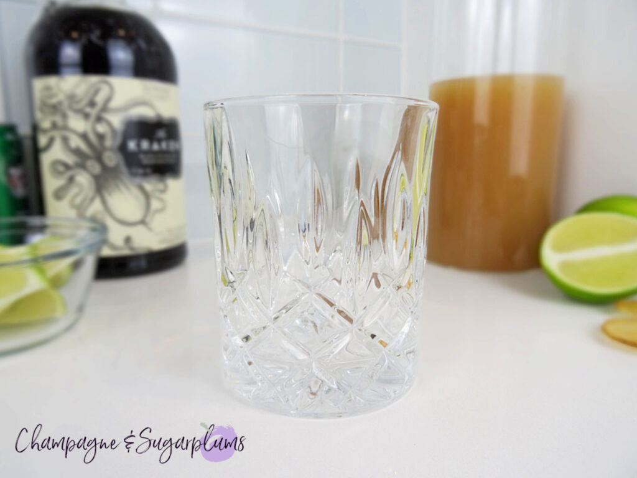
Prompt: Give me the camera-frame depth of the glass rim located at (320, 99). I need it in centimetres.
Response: 22.2 centimetres

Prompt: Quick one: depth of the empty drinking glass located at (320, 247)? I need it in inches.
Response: 9.3 inches

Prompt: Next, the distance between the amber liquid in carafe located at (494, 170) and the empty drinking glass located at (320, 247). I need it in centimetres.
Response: 21.7 centimetres

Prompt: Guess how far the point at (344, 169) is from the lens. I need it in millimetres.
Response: 230 millimetres

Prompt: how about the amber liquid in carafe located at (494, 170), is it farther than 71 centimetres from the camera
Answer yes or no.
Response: no

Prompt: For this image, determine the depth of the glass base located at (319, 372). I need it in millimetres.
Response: 233 millimetres

